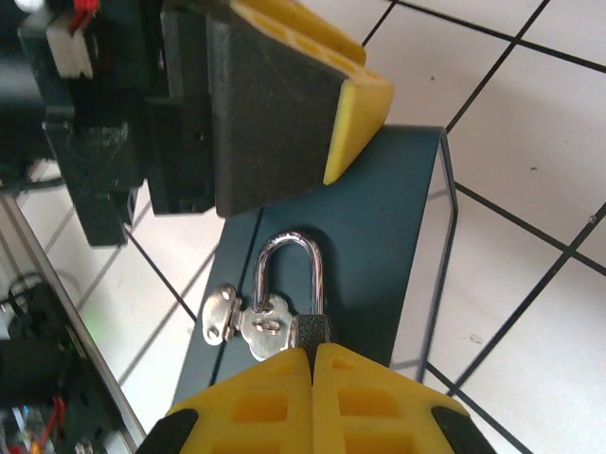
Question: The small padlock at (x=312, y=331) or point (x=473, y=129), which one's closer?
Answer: the small padlock at (x=312, y=331)

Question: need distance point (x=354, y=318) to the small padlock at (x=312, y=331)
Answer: ~2.4cm

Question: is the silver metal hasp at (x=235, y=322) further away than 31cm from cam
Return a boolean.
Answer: false

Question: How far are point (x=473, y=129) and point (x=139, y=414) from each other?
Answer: ~34.2cm

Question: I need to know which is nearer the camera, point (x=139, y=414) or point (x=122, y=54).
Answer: point (x=122, y=54)

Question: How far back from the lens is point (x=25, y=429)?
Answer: ~36.5cm

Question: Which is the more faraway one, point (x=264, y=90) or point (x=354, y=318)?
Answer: point (x=354, y=318)

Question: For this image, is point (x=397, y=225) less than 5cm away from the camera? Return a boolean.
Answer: false

